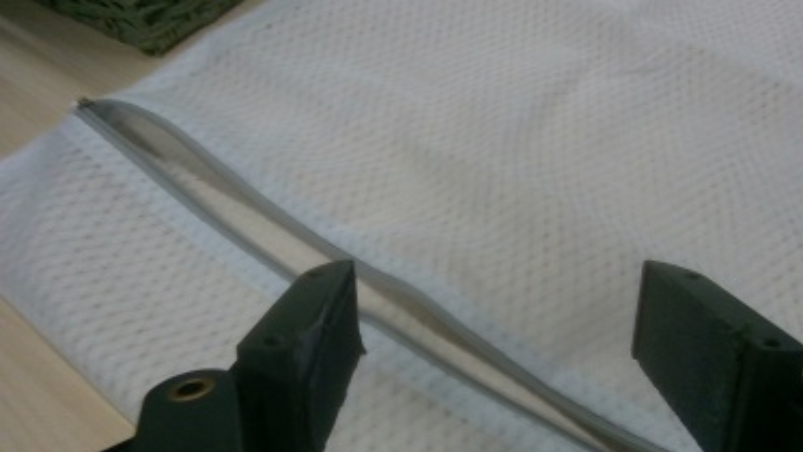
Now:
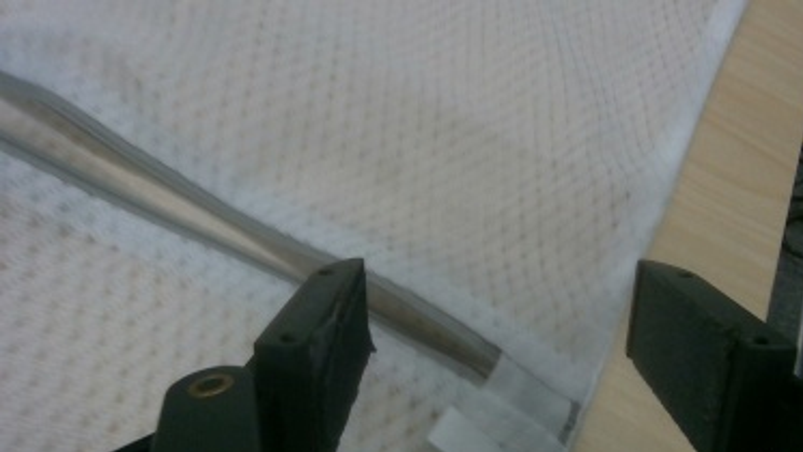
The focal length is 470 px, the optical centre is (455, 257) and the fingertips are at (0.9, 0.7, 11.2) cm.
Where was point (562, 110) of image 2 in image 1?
out of view
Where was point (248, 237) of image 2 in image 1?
[565, 418]
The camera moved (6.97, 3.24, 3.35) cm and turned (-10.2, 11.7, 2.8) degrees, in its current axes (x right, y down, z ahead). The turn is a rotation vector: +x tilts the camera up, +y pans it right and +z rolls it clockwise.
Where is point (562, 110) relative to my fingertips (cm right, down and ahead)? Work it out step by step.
Same point in image 1: out of view, so can't triangulate
Depth by eye ≈ 17.9 cm
Right of the camera = (x - centre x) × depth / focal length = (562 - 455) × 17.9 / 470 = 4.1 cm
Down from the camera = (y - centre y) × depth / focal length = (110 - 257) × 17.9 / 470 = -5.6 cm
Offset = (right, down, depth) - fingertips = (4.1, -5.6, 17.9) - (0.9, 0.7, 11.2) = (3.2, -6.3, 6.7) cm
Is that point where the fingertips would close? no
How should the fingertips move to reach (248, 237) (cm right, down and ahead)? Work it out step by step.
Same point in image 1: (565, 418)
Lens distortion: small
With the camera's turn undone = (565, 418) rotated by (10.2, -11.7, -2.8) degrees = (470, 323)
Disparity in x = 470 - 248 = 222 px
Pixels from centre = 470 - 455 = 15 px
Depth = (focal length × move right - pixels from centre × move ahead) / disparity = (470 × 6.97 - 15 × 3.35) / 222 = (3275.9 - 50.25) / 222 = 3225.65 / 222 = 14.5 cm
Right of the camera = (x - centre x) × depth / focal length = (248 - 455) × 14.5 / 470 = -6.4 cm
Down from the camera = (y - centre y) × depth / focal length = (237 - 257) × 14.5 / 470 = -0.6 cm
Offset = (right, down, depth) - fingertips = (-6.4, -0.6, 14.5) - (0.9, 0.7, 11.2) = (-7.3, -1.3, 3.3) cm
Is that point where the fingertips would close? no
